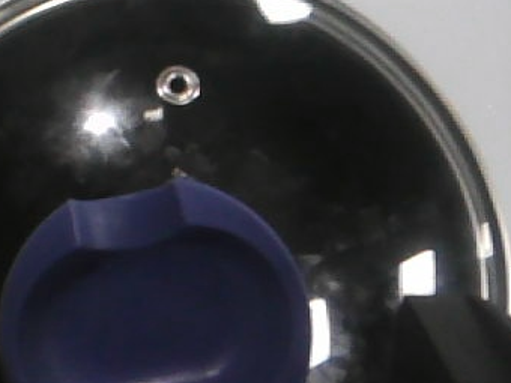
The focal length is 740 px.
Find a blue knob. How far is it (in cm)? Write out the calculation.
Location: (155, 328)
Endpoints: (2, 362), (307, 304)
Span in the image = √((307 − 2)² + (362 − 304)²) = 310 px
Actual span ≈ 6.1 cm
Depth = focal length × actual span ÷ span in the image = 740 × 6.1 ÷ 310 = 14.6 cm
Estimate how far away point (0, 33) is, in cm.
19.5
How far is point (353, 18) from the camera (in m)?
0.195
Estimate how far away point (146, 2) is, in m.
0.193
